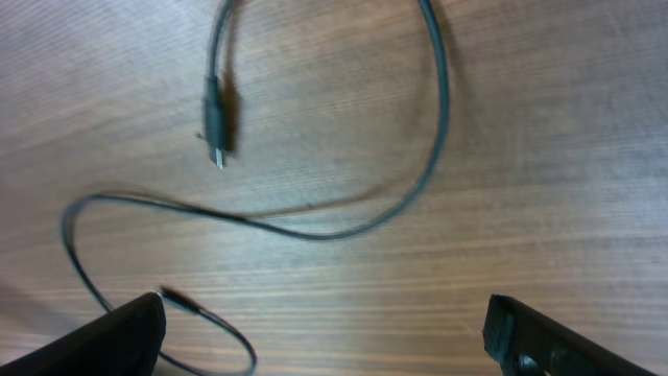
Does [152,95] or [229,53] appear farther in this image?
[152,95]

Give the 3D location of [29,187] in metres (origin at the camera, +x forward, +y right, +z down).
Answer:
(0.254, -0.228, 0.000)

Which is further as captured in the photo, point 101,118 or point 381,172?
point 101,118

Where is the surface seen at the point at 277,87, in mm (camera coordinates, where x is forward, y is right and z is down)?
(169, -27, -50)

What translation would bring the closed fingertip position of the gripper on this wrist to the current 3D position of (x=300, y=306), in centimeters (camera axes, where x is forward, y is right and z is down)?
(16.1, -2.3, 5.5)

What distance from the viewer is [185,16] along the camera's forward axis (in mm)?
161

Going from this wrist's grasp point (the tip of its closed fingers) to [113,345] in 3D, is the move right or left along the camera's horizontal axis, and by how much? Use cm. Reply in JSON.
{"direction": "left", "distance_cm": 4.6}

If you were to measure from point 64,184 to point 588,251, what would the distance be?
0.339m

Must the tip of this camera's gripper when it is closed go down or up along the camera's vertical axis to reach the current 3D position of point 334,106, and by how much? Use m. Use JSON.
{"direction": "up", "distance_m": 0.075}

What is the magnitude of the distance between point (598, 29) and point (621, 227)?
0.099 metres

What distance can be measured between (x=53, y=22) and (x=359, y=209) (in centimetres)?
19.3

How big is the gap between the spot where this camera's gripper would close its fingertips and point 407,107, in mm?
104

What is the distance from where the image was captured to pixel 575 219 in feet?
0.561

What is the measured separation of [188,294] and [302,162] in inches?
6.72

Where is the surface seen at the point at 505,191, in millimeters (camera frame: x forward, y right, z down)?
(171, 89, 2)

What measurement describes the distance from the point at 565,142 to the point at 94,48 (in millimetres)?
242

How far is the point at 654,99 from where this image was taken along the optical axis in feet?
0.448

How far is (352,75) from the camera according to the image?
6.24 inches

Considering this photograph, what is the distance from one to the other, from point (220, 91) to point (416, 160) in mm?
108

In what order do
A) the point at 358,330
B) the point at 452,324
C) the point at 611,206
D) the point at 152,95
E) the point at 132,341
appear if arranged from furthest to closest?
the point at 358,330, the point at 452,324, the point at 152,95, the point at 611,206, the point at 132,341

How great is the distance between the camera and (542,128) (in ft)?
0.498

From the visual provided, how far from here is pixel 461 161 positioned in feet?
0.552

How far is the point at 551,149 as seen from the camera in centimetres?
15.6

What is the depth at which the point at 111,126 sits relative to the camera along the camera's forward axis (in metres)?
0.205

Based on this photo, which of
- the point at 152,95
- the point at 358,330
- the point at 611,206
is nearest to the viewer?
the point at 611,206

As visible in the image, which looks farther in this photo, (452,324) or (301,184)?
(452,324)

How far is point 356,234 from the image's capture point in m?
0.207
